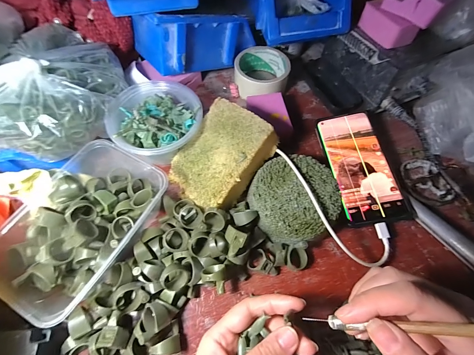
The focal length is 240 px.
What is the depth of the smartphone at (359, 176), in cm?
32.1
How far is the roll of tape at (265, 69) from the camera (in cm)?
39.3
